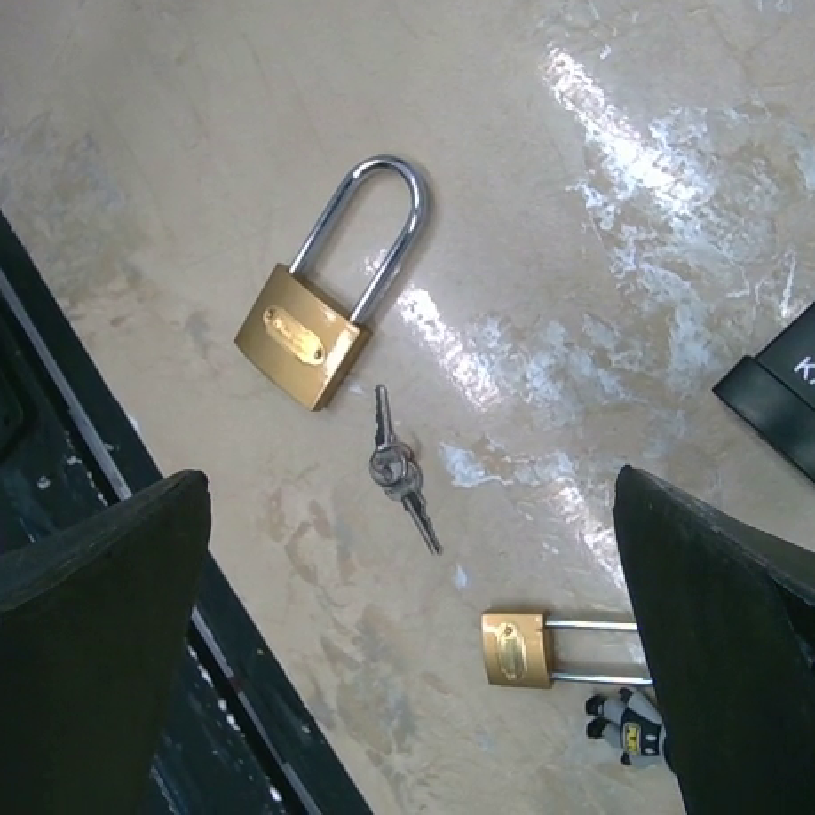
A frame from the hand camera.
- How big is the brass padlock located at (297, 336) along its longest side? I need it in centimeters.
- 11.3 centimeters
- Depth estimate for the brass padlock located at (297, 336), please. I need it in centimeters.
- 31.4 centimeters
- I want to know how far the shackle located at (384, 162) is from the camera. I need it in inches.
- 12.0 inches
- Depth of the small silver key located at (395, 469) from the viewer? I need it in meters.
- 0.309 meters
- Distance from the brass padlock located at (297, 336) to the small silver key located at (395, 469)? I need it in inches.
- 2.9 inches
